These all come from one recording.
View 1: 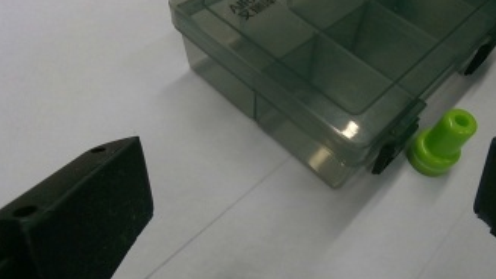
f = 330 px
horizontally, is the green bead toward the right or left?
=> right
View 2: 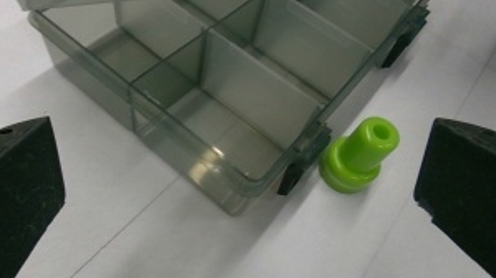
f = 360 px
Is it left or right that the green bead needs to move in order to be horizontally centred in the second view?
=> left
